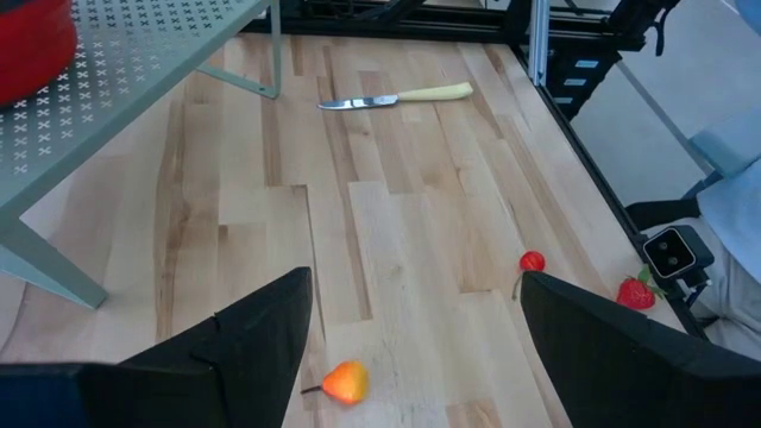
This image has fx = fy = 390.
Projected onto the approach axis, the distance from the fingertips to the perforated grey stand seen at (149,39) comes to 21.9 cm.
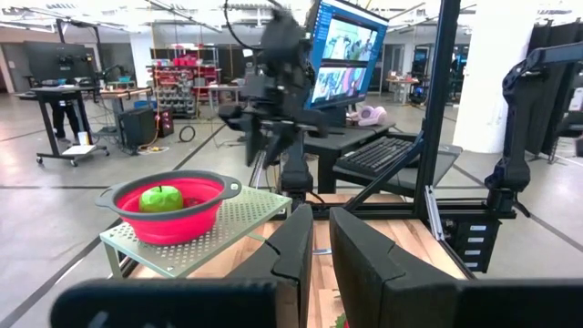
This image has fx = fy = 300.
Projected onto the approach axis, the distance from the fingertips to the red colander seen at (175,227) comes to 26.2 cm.
